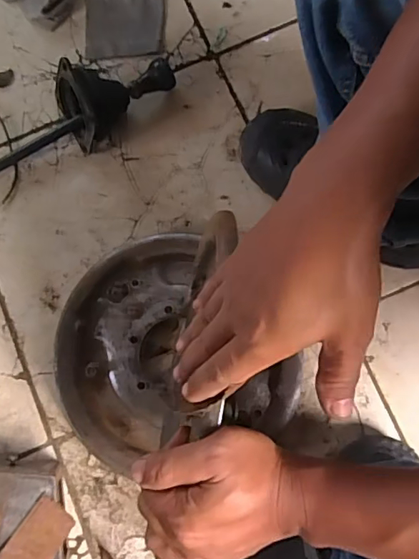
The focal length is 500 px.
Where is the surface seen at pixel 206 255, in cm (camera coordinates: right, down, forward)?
(-0.5, -2.9, 54.3)

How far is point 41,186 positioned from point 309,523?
0.538 metres

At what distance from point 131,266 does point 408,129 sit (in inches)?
17.40

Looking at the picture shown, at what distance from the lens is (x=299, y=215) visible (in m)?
0.254

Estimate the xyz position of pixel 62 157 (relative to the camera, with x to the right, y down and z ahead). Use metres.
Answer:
(-0.206, -0.172, 0.677)

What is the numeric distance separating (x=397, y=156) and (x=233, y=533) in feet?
0.775

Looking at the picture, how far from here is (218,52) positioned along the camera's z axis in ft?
2.266

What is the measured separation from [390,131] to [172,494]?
0.243 metres

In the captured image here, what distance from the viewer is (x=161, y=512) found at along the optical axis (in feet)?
1.069

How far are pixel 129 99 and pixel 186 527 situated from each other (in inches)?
20.89

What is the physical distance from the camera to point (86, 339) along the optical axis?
62.7 centimetres

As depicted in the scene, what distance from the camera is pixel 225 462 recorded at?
313mm

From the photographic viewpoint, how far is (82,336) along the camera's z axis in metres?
0.625

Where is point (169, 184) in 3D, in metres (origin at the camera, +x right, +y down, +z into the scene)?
(-0.057, -0.132, 0.676)

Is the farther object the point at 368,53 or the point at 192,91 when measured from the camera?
the point at 192,91

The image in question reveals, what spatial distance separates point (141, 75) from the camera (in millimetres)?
654

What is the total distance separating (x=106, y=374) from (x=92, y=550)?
0.697ft

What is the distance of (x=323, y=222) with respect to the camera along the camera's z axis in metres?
0.245

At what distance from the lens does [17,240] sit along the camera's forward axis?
0.668 metres

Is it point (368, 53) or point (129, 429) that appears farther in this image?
point (129, 429)
